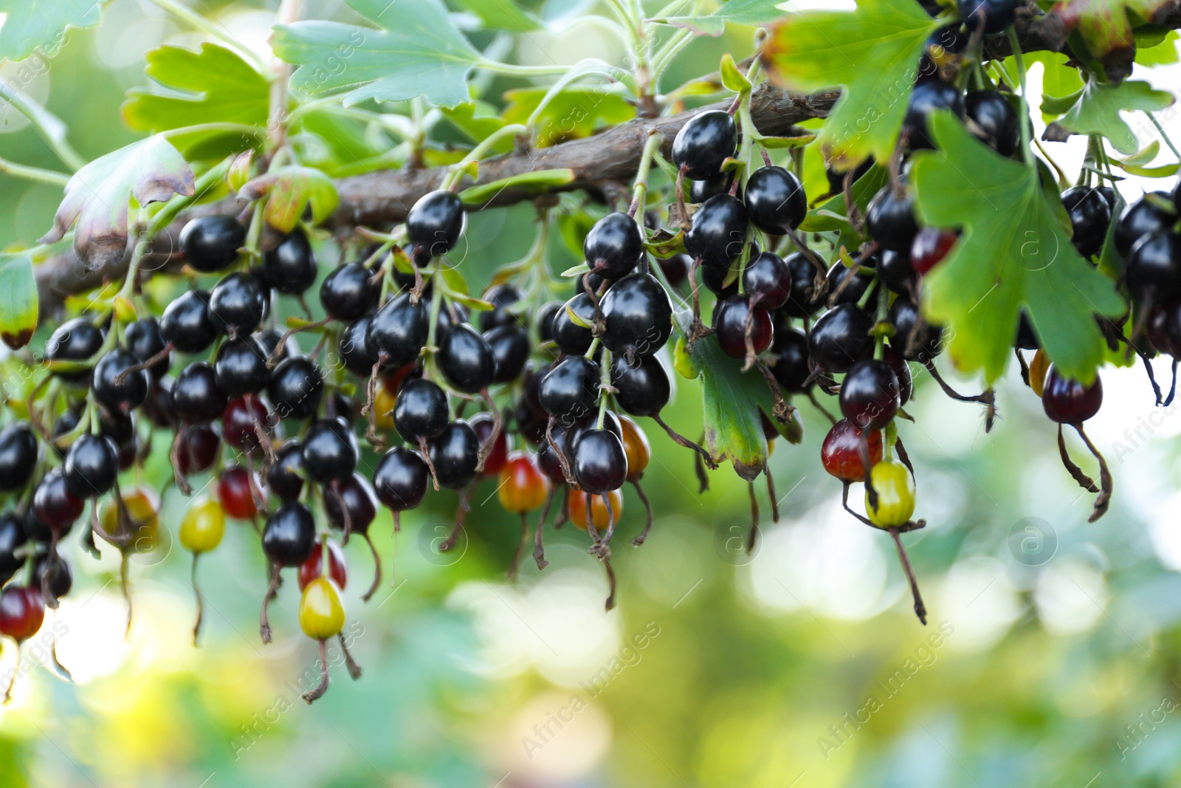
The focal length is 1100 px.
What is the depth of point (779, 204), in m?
0.15
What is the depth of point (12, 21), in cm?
19.5
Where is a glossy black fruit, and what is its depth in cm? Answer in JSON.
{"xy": [637, 315], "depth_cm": 14.9}
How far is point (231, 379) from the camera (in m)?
0.18
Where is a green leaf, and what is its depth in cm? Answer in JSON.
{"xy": [1007, 259], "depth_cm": 13.4}
